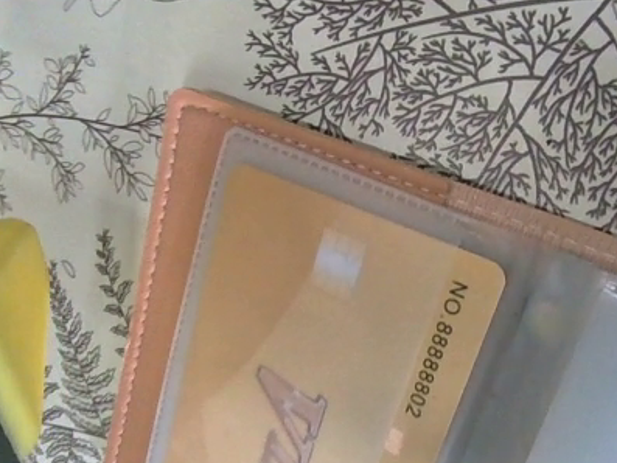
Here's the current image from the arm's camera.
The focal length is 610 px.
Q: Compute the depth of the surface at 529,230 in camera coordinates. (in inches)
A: Roughly 3.8 in.
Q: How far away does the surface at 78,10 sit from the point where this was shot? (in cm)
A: The surface at 78,10 sits about 14.1 cm away.
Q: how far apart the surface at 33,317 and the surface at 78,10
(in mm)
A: I'd say 71 mm.
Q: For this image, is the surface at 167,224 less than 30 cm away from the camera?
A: yes
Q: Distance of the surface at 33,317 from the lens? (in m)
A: Close to 0.109 m.
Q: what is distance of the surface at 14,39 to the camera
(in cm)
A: The depth is 15.1 cm.
